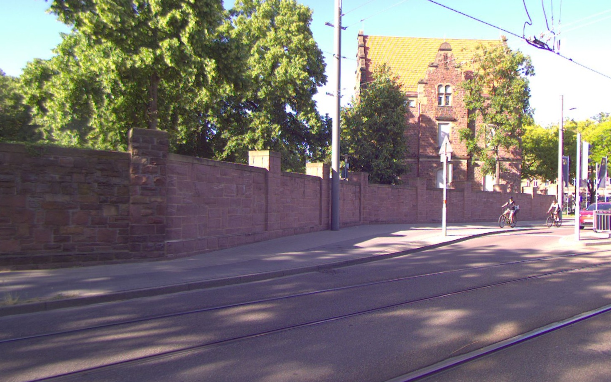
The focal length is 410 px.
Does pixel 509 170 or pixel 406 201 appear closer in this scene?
pixel 406 201

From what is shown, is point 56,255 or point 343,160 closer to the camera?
point 56,255

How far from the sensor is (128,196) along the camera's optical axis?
9036mm

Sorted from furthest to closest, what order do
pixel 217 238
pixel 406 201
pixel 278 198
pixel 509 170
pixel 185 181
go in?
pixel 509 170, pixel 406 201, pixel 278 198, pixel 217 238, pixel 185 181

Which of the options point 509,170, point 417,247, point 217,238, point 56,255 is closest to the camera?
point 56,255

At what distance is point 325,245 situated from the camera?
11.7 m

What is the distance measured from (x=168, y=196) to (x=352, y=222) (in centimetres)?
1192

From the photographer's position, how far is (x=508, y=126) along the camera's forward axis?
3520 centimetres

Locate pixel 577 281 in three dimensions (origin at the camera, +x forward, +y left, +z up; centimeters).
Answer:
(735, -517, -165)

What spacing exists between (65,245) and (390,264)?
271 inches

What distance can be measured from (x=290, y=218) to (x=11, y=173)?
821 centimetres

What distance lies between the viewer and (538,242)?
45.4ft

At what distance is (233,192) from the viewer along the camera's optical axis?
1169 centimetres

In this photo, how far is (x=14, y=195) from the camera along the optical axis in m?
8.22

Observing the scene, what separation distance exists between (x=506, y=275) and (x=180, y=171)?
755 centimetres

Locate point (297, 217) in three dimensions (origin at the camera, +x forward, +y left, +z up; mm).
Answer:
(15085, 265, -937)

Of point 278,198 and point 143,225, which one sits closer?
point 143,225

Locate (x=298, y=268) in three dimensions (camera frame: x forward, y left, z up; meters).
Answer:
(8.80, 0.13, -1.60)

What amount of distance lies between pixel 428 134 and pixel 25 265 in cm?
3961

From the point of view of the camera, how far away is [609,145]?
48.0m

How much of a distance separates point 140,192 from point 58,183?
1478mm

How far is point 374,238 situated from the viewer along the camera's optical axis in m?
13.5

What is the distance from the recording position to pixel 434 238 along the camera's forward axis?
14.3 meters
